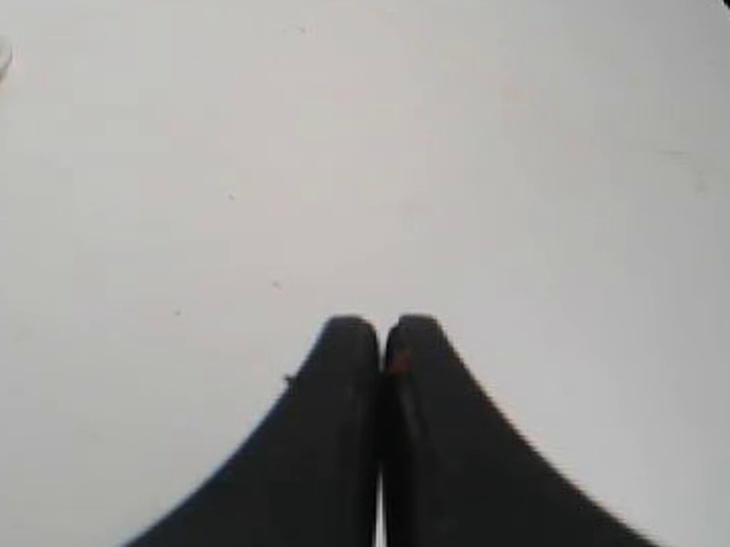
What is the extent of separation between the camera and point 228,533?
7.3 centimetres

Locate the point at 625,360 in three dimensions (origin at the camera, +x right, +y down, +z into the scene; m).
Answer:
(0.097, 0.032, 0.381)

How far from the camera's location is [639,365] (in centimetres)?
38.1

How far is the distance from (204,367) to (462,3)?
347mm

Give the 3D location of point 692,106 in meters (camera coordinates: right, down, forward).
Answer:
(0.176, -0.090, 0.534)

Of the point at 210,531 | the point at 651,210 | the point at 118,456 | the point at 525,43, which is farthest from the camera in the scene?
the point at 525,43

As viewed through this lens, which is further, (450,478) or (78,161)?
(78,161)

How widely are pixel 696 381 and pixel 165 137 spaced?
26.3 cm

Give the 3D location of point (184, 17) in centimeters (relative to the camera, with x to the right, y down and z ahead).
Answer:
(-10.7, -15.1, 58.0)

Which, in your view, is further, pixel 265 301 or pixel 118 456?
pixel 265 301

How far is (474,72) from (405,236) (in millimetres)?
158

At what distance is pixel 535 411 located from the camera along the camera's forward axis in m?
0.36

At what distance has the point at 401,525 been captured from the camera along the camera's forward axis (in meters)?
0.10

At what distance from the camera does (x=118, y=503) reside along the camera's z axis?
12.59 inches

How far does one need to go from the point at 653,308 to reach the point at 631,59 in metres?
0.22

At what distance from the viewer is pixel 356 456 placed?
0.09m

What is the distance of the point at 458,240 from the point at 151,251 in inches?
5.09

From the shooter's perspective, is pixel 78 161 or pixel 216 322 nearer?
pixel 216 322

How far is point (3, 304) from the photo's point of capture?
1.259ft

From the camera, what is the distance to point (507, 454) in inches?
3.41

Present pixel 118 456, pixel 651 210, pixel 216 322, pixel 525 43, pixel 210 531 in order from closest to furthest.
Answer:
pixel 210 531, pixel 118 456, pixel 216 322, pixel 651 210, pixel 525 43

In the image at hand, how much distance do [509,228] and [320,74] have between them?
158mm

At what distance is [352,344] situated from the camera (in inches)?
4.32
